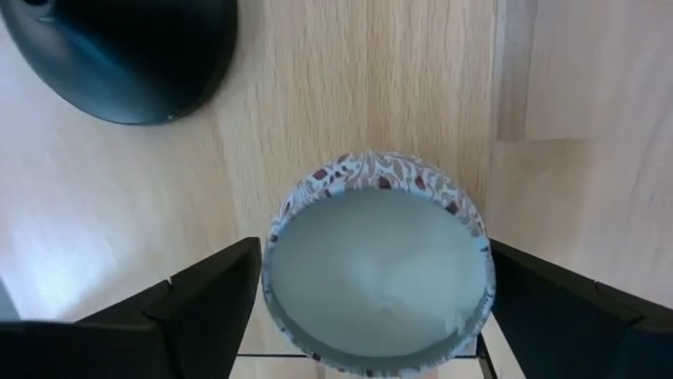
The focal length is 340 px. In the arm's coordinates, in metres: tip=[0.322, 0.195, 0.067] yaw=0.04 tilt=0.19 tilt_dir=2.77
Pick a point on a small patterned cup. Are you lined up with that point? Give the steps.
Small patterned cup: at (378, 264)
Spot straight below the gripper: (370, 251)
Offset right in the image ≈ 0.003 m
Offset up in the image ≈ 0.006 m, after correcting for the viewing angle (in raw pixels, the point is below the landing spot)
Image right, in the arm's axes = (cos(yaw), sin(yaw)) = (cos(0.04), sin(0.04)) = (0.999, 0.040)
Image up, in the arm's axes = (-sin(yaw), cos(yaw)) = (-0.040, 0.999)
Move = offset right × image right + offset up × image up = 0.003 × (0.999, 0.040) + 0.006 × (-0.040, 0.999) = (0.003, 0.006) m
Target = tip + move = (0.322, 0.195) + (0.003, 0.006) = (0.325, 0.201) m
Distance to move = √(0.003² + 0.006²) = 0.007 m
Lined up (within 0.02 m)? 0.007 < 0.02, so yes
